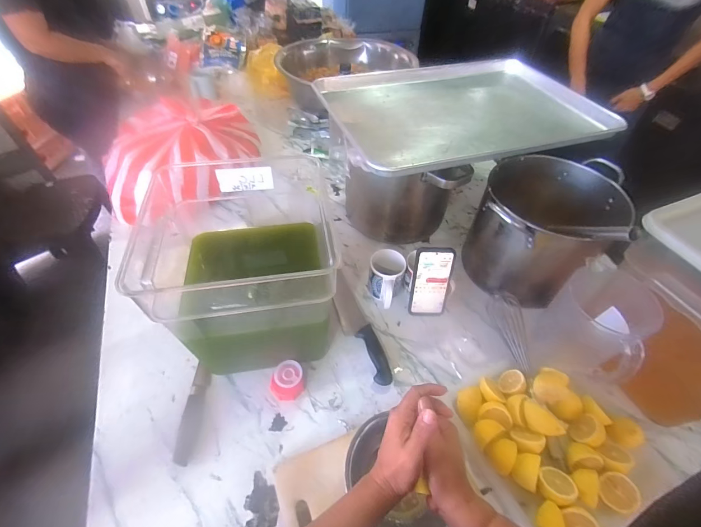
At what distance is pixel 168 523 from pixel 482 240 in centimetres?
78.1

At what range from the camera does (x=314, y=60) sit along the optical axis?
142.5 centimetres

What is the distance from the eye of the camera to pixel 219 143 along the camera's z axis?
920 mm

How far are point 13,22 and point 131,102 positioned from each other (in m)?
0.436

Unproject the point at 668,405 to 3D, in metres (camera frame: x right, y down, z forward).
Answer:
(0.616, 0.275, 0.645)

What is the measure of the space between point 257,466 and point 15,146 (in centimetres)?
192.3

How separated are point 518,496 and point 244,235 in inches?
26.33

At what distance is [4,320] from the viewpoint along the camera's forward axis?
4.702 feet

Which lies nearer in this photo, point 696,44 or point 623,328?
point 623,328

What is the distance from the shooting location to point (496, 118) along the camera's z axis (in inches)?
31.06

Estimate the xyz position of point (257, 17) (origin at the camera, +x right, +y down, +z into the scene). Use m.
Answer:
(-0.497, -1.316, 1.781)

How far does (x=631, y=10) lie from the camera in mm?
1178

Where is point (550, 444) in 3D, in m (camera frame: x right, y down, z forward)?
(0.355, 0.322, 0.590)

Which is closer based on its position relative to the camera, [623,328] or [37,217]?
[623,328]

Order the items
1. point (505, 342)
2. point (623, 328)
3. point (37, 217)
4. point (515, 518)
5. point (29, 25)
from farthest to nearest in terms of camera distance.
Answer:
point (37, 217)
point (29, 25)
point (505, 342)
point (623, 328)
point (515, 518)

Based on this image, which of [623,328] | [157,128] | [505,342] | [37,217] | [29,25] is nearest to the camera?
[623,328]

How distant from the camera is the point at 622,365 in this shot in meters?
0.516

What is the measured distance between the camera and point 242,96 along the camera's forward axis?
1466 millimetres

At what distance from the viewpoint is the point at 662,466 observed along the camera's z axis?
0.585 m

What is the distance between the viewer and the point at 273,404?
0.626m

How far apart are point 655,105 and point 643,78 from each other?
349 millimetres

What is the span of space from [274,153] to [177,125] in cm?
33.6

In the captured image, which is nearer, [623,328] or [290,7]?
[623,328]
